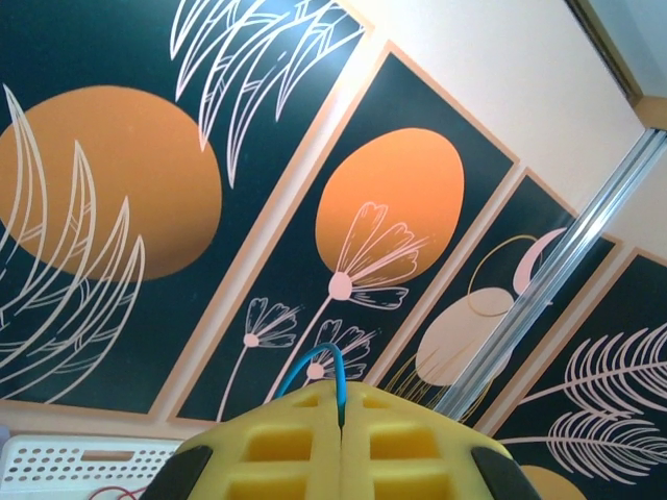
- depth of the point at (650, 75): 101 inches
- farther one between the point at (351, 273) and the point at (510, 369): The point at (510, 369)
- viewer distance to the point at (634, 420): 27 inches
- the point at (383, 152) camera range: 22 inches
